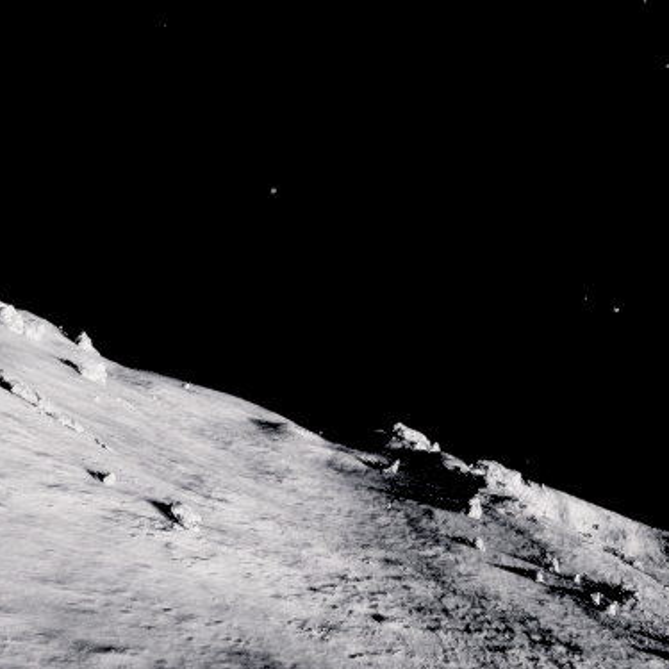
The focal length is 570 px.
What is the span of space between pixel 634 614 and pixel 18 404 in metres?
52.6

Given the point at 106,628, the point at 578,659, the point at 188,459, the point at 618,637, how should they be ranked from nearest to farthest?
the point at 106,628 → the point at 578,659 → the point at 618,637 → the point at 188,459

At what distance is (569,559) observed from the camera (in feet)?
210

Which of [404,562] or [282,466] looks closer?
[404,562]

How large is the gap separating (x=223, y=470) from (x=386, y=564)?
2165cm

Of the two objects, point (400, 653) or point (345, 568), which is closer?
point (400, 653)

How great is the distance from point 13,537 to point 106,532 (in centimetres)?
436

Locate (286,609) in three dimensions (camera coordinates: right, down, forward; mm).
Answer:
(-1710, 9928, 19236)

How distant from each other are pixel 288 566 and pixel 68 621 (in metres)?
15.9

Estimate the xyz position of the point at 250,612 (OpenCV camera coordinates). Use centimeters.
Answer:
(-267, 899, 1727)

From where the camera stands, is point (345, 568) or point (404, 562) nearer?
point (345, 568)

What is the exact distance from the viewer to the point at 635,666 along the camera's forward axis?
28.7 metres

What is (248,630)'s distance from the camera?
15.5 m

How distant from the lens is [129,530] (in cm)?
2025

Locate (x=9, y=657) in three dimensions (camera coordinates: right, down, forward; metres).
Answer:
(-5.35, 5.41, 9.15)

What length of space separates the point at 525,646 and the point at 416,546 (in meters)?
26.5

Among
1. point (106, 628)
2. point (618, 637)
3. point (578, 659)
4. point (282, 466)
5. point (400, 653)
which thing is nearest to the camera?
point (106, 628)

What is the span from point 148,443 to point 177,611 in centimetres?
3298

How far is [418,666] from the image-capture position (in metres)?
17.8

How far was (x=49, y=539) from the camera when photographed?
52.8ft

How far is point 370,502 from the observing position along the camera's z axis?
68781 mm

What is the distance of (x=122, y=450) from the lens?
1339 inches

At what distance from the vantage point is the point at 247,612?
17.1 metres
